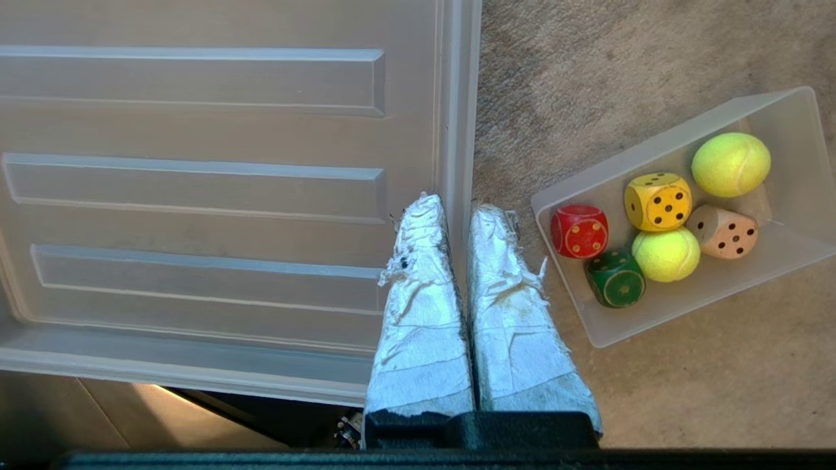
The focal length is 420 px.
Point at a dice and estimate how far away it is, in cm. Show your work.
Location: (657, 201)
Edges: (658, 172), (658, 231)
Size in the image = 231 - 172 = 59 px
True size ≈ 6.2 cm
Depth = focal length · true size / size in the image = 420 · 6.2 / 59 = 44.1 cm
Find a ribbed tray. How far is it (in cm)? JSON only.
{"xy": [196, 196], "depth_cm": 26.1}
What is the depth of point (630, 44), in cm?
42.1
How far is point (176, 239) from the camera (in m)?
0.272
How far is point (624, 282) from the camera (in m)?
0.449
